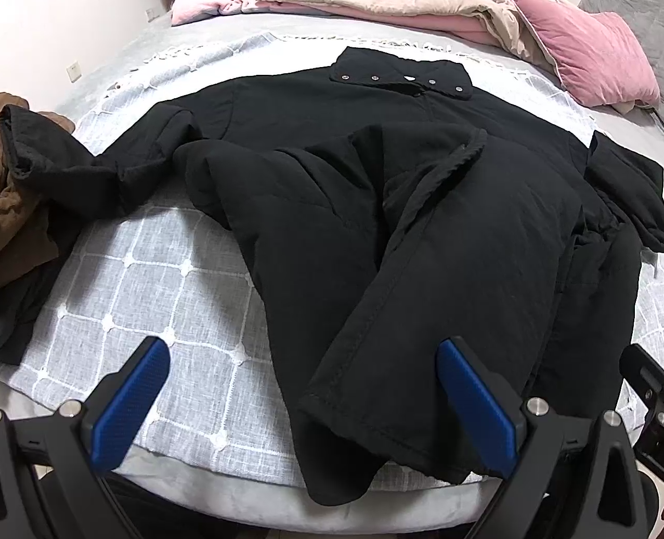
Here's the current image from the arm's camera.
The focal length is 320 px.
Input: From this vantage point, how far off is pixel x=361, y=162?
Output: 28.3 cm.
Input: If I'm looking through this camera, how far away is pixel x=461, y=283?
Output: 14.1 cm.
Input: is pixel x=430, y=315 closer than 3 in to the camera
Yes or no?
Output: No.
